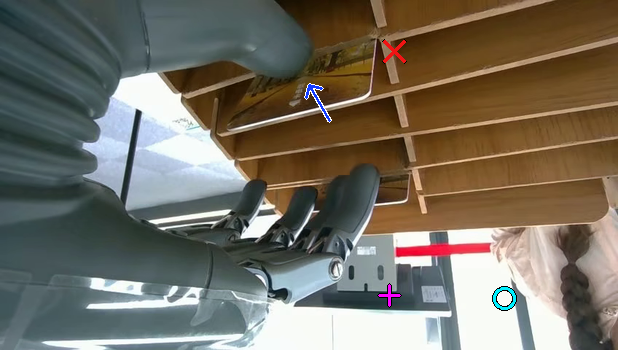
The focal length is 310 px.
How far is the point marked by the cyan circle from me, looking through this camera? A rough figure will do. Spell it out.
one hundred thirteen inches
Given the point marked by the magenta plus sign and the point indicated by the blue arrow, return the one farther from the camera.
the point marked by the magenta plus sign
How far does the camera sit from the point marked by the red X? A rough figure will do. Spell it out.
five inches
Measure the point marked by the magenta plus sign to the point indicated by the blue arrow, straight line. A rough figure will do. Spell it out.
forty-one inches
